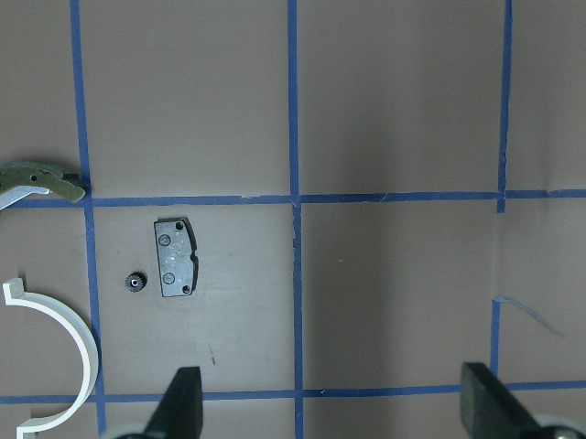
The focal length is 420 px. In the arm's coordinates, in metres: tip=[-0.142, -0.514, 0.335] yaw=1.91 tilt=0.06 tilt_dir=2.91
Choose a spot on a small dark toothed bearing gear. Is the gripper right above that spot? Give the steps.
Small dark toothed bearing gear: pixel (135, 281)
Spot straight below the gripper: (299, 251)
Error right in the image: about -0.192 m
Error up in the image: about -0.029 m
Image right, in the arm's axes = (cos(yaw), sin(yaw)) = (cos(1.91), sin(1.91)) = (-0.333, 0.943)
Image up, in the arm's axes = (-sin(yaw), cos(yaw)) = (-0.943, -0.333)
Move = error right * image right + error up * image up = -0.192 * (-0.333, 0.943) + (-0.029) * (-0.943, -0.333) = (0.091, -0.171) m
Goal = tip + move = (-0.142, -0.514) + (0.091, -0.171) = (-0.051, -0.685) m
Distance to move = sqrt(0.091^2 + (-0.171)^2) = 0.194 m
Lined up (within 0.02 m)? 0.194 >= 0.02, so no
